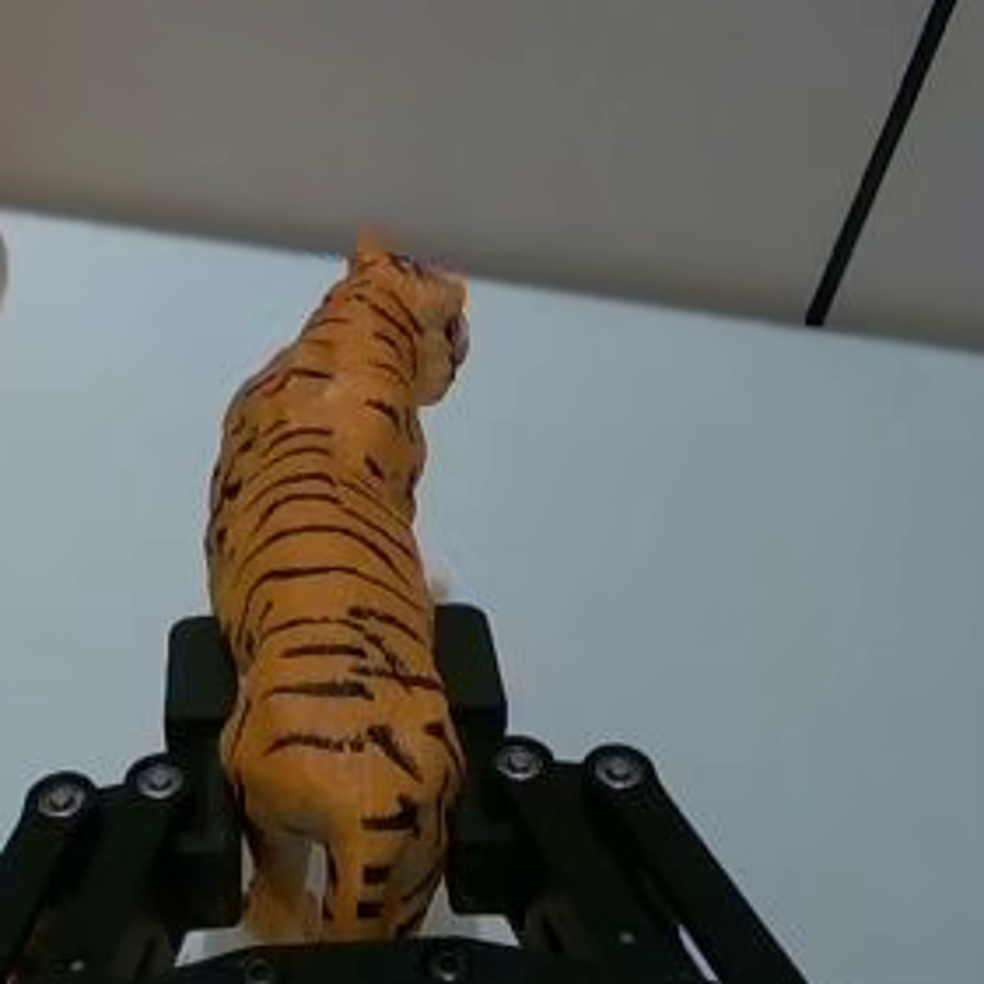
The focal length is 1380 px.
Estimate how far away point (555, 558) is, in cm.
26.9
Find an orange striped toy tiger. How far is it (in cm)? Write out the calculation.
Position in the image: (327, 579)
Edge pixels: (211, 592), (432, 594)
Size in pixels = √((432 − 211)² + (594 − 592)²) = 221 px
Physical size ≈ 2.6 cm
Depth = focal length × physical size ÷ size in pixels = 1380 × 2.6 ÷ 221 = 16.2 cm
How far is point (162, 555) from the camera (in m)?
0.258
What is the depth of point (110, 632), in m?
0.244
